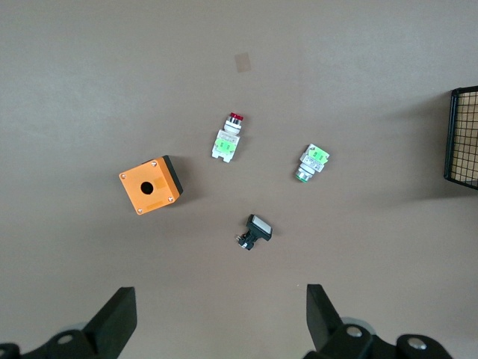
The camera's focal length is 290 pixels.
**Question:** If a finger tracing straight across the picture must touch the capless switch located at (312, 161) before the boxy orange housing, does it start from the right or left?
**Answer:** right

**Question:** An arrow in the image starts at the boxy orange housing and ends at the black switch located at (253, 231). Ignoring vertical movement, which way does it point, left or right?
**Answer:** right

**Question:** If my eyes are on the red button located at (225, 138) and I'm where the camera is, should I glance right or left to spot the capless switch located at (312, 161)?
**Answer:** right

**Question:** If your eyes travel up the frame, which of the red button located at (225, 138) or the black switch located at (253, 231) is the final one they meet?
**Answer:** the red button

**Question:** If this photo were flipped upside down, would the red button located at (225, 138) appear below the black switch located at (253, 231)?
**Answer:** yes

